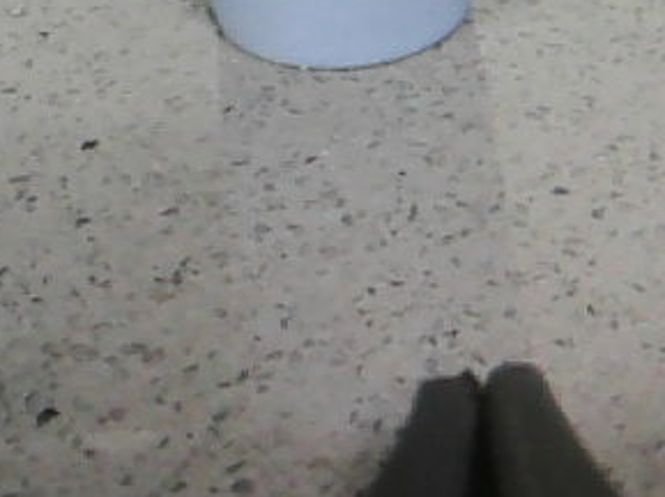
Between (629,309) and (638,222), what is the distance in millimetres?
22

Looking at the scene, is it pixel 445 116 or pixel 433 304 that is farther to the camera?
pixel 445 116

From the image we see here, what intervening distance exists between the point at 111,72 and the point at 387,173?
0.228ft

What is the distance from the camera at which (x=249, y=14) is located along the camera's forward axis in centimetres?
22.5

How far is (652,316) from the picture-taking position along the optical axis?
0.172 metres

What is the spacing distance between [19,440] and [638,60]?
0.136m

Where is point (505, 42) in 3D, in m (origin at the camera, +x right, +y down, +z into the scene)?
(0.036, -0.044, 0.236)

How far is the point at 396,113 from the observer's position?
0.219 m

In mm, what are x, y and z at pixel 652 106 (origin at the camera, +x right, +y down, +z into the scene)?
(62, -27, 212)

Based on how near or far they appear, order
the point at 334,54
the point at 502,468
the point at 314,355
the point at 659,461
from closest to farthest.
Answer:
1. the point at 502,468
2. the point at 659,461
3. the point at 314,355
4. the point at 334,54

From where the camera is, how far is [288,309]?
182mm

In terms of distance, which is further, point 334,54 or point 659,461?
point 334,54

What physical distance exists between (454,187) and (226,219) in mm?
40

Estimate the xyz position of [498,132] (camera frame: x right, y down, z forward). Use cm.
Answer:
(3.1, -2.2, 21.2)

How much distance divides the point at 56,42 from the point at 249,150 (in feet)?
0.209

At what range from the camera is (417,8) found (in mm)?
226

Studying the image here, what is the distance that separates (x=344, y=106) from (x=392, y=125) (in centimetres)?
1.2

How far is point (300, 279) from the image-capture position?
0.613 ft

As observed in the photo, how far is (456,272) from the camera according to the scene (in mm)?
184

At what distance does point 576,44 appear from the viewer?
232 millimetres

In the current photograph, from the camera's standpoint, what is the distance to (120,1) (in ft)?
0.865

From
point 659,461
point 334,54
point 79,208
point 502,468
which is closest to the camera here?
point 502,468

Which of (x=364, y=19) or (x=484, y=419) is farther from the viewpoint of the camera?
(x=364, y=19)
